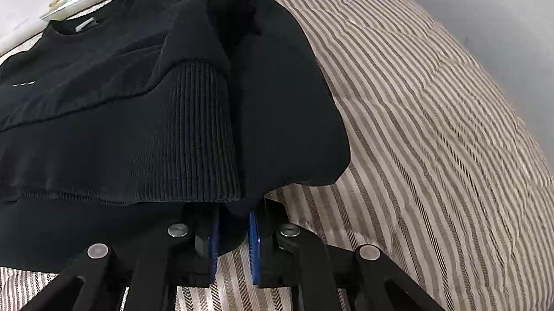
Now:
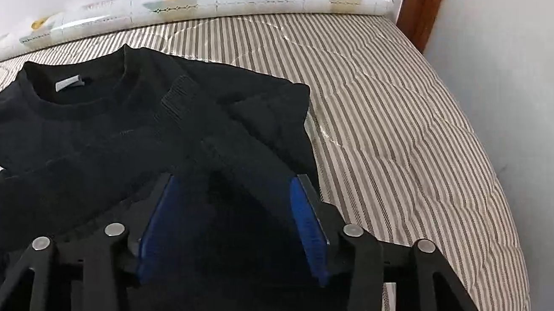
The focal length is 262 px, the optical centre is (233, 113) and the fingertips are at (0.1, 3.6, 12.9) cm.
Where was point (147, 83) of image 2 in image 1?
[142, 2]
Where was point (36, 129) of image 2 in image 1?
[61, 56]
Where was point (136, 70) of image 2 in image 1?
out of view
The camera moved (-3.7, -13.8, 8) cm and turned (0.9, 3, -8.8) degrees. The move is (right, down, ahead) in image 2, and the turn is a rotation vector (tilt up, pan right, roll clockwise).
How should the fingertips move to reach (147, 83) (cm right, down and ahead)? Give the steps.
Match in image 1: (142, 2)
Lens distortion: too large to triangulate
Estimated depth ≈ 23.8 cm
Right of the camera ≈ -8.1 cm
Down from the camera ≈ -2.8 cm
From the fingertips = (right, down, depth) − fingertips = (-8.1, -2.8, 23.8) − (0.1, 3.6, 12.9) = (-8.2, -6.4, 10.9) cm
Would closing now pinch that exact spot? no
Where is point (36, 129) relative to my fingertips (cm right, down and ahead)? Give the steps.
Match in image 1: (61, 56)
Lens distortion: too large to triangulate
Estimated depth ≈ 21.5 cm
Right of the camera ≈ -20.5 cm
Down from the camera ≈ 1.7 cm
From the fingertips = (right, down, depth) − fingertips = (-20.5, 1.7, 21.5) − (0.1, 3.6, 12.9) = (-20.6, -1.9, 8.6) cm
Would closing now pinch that exact spot? no
